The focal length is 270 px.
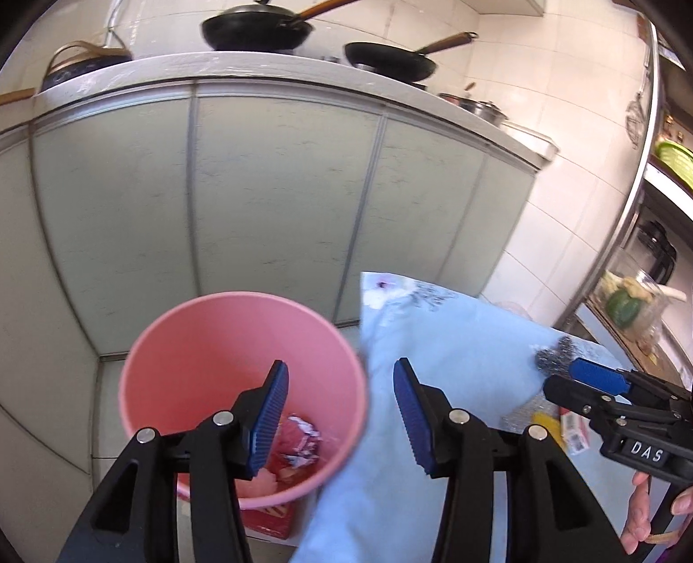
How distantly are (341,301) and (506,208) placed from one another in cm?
73.1

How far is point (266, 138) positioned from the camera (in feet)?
1.530

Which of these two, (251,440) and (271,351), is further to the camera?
(271,351)

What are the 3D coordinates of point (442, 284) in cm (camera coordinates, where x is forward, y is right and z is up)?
(102.4, 37.4, -0.9)

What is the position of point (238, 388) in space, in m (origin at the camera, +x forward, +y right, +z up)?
(0.354, -0.158, -0.153)

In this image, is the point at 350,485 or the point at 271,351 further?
the point at 271,351

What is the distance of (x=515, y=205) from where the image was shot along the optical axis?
0.928 m

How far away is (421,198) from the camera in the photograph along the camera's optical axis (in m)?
0.720

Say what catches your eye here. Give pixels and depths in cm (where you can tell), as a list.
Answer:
- pink bin (204, 366): 29.5 cm
- red box (274, 519): 26.4 cm
- metal shelf (643, 163)
- barcoded packet (573, 433)
- light blue cloth (434, 351): 29.6 cm
- scourer (554, 356): 27.8 cm

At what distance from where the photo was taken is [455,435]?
67 millimetres

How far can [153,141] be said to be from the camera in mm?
362

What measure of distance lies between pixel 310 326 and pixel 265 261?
393 millimetres

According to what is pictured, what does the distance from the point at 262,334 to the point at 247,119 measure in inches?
15.53

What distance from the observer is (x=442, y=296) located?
14.62 inches

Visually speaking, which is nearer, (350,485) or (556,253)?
(350,485)

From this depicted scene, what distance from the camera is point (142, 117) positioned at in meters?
0.322

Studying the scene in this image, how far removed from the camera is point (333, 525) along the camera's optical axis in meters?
0.133

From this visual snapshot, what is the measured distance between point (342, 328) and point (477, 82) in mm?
1358
